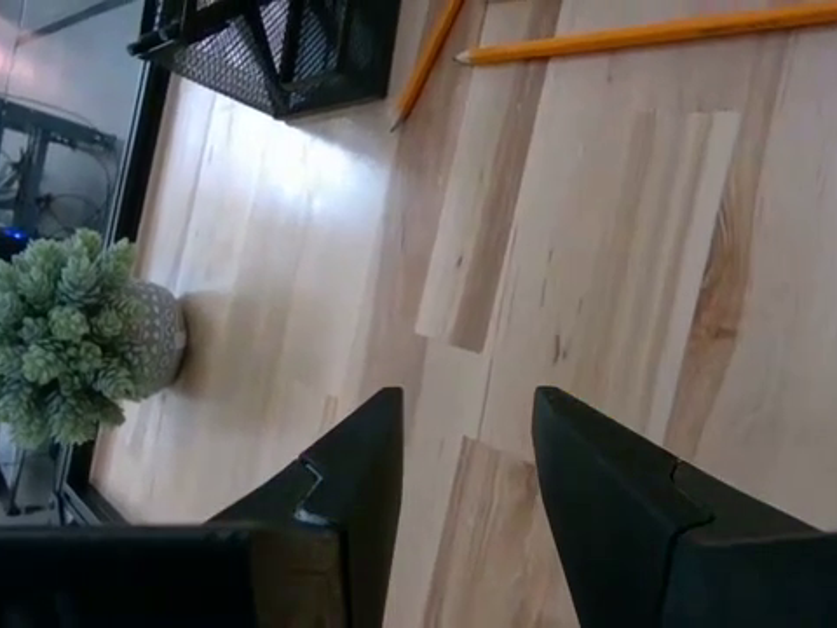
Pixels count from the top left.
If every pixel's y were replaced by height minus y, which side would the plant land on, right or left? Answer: left
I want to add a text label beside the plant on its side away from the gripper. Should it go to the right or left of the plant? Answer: left
